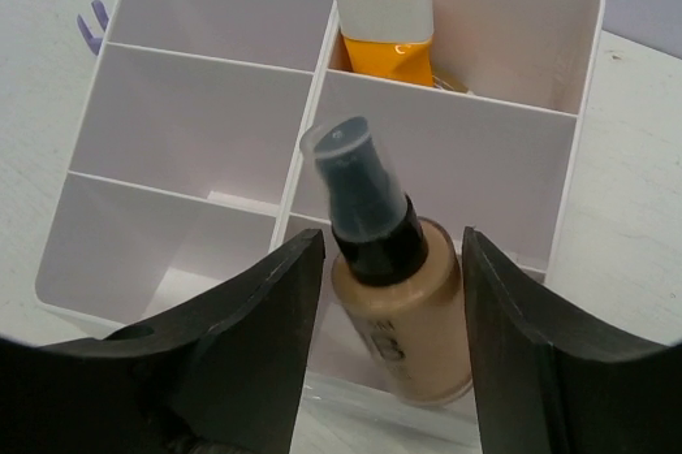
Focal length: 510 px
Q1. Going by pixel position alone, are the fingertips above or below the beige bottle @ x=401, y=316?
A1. above

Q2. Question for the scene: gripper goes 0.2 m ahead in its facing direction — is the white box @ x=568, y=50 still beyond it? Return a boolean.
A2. false

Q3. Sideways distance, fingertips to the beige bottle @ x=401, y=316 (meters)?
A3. 0.004 m to the right

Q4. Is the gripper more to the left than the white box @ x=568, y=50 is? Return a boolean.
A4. true

